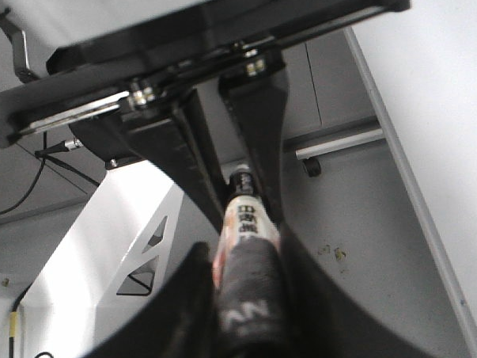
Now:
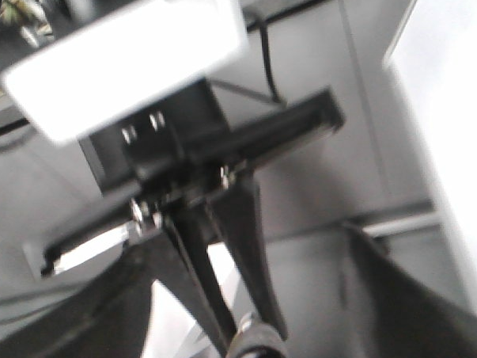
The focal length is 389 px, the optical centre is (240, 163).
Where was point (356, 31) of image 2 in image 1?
out of view
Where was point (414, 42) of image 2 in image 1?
out of view
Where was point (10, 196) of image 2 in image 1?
out of view
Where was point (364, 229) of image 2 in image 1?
[296, 152]
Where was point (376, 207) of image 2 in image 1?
[308, 131]
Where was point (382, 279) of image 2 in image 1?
on the gripper
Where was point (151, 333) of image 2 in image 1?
[90, 253]
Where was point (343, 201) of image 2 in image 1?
hidden
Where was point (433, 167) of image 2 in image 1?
[372, 76]
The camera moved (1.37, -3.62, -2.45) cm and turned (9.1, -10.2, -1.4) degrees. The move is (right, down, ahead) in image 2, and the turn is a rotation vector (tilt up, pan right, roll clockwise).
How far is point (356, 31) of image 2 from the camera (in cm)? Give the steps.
In image 1: out of view, so can't triangulate
Estimated depth ≈ 76.6 cm
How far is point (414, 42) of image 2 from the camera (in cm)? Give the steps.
In image 1: out of view, so can't triangulate
Estimated depth ≈ 62.3 cm
